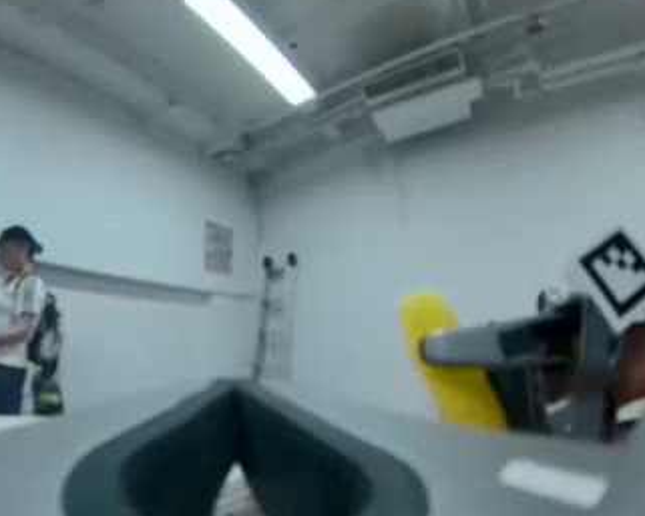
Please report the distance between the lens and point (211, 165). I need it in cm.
around 324.9cm
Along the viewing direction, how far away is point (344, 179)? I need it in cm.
around 347.3cm
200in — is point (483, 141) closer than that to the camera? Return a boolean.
true
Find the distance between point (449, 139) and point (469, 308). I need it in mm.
around 1669mm
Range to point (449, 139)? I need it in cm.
around 305.5cm
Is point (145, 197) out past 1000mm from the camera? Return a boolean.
true
